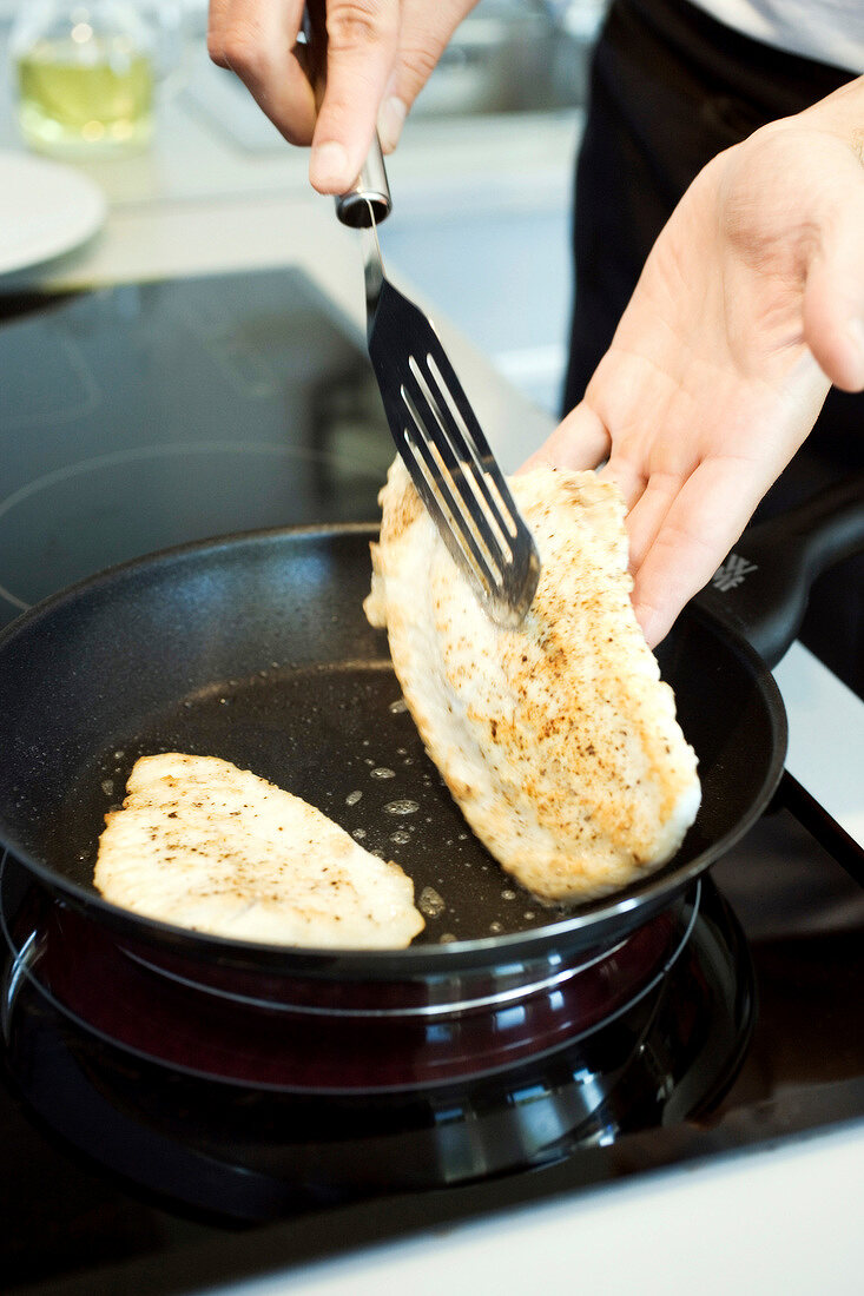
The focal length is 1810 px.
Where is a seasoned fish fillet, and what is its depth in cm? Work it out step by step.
Position in the image: (540, 694)
Edges: (400, 464), (626, 884)
Apparent span = √((626 - 400)² + (884 - 464)²) = 477 px
Actual span ≈ 16.3 cm
Depth = focal length · actual span / apparent span = 1810 · 16.3 / 477 = 61.9 cm
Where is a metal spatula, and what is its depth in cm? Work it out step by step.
Position in the image: (446, 449)
Edges: (368, 207), (519, 620)
Apparent span = √((519 - 368)² + (620 - 207)²) = 440 px
Actual span ≈ 15.6 cm
Depth = focal length · actual span / apparent span = 1810 · 15.6 / 440 = 64.2 cm
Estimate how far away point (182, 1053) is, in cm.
54.7
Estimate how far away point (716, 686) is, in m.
0.664
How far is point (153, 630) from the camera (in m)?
0.715
